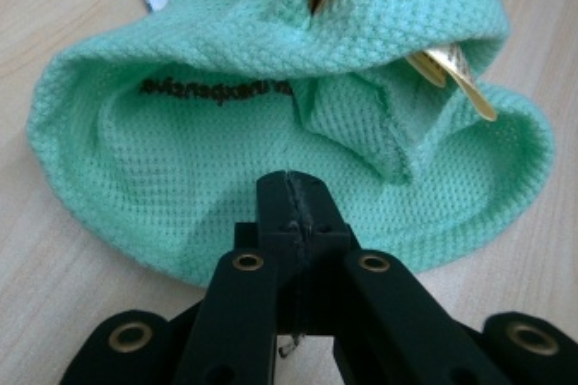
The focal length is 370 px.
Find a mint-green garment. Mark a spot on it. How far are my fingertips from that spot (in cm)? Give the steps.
Where the fingertips would meet: pixel (286, 204), depth ≈ 11.4 cm
Mint-green garment: pixel (235, 171), depth ≈ 11.1 cm
Forward = object depth - fingertip depth = 11.1 - 11.4 = -0.3 cm
Right of the fingertips ≈ -1.5 cm
Down from the fingertips ≈ -1.0 cm
Straight-line distance = √(forward² + right² + down²) = √((-0.3)² + (-1.5)² + (-1.0)²) = 1.8 cm
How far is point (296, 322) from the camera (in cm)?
7.7
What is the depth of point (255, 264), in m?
0.071
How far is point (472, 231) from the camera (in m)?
0.117
